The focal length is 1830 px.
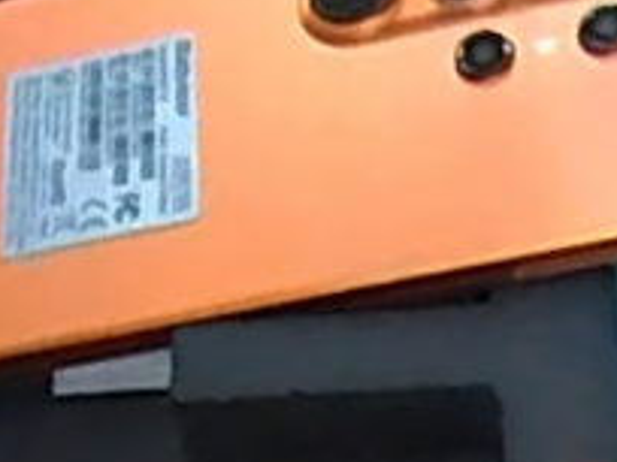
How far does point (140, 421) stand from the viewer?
0.301 m

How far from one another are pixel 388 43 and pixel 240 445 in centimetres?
7.1

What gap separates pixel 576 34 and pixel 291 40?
49 millimetres

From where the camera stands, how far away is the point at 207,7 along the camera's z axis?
12.54 inches

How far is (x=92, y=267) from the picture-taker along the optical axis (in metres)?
0.295

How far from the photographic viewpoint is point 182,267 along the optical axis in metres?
0.291

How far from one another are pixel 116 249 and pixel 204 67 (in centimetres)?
3.9

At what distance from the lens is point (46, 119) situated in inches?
12.49

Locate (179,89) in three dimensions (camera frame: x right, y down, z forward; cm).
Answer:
(-2.2, -2.4, 31.1)

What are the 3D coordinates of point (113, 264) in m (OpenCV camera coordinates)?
(-0.031, 0.005, 0.295)

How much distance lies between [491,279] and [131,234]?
6.0cm

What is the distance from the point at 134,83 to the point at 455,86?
0.185 feet

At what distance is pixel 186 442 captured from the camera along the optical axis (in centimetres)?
29.8

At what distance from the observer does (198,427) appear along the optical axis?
29.4cm

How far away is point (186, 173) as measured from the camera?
300 millimetres

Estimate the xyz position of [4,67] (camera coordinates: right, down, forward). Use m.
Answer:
(-0.054, -0.029, 0.327)

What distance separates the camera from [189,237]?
294mm
